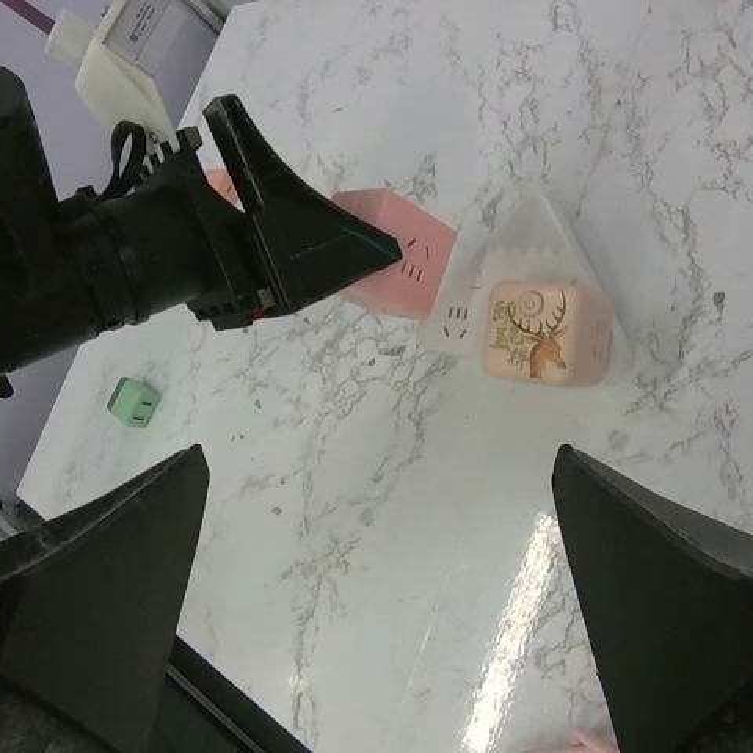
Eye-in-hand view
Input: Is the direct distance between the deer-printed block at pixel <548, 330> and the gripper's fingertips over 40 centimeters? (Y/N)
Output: N
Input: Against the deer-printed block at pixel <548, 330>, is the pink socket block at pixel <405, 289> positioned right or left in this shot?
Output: left
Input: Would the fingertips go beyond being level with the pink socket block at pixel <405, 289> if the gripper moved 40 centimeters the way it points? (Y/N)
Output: Y
